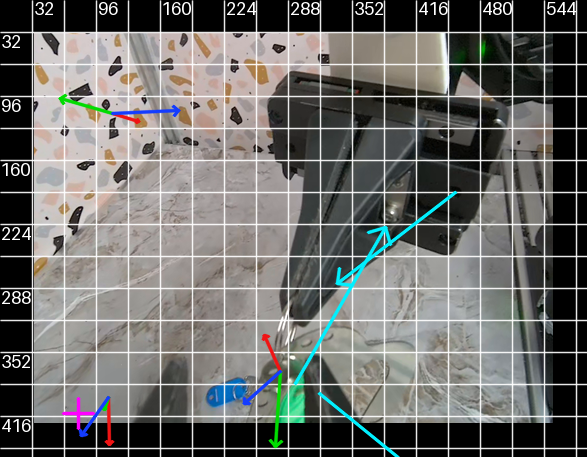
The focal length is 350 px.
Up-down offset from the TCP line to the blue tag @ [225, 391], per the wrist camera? Down: 30.8 cm.
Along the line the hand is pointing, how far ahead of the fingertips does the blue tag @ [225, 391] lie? 20.8 cm.
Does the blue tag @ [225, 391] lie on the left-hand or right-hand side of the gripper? Left.
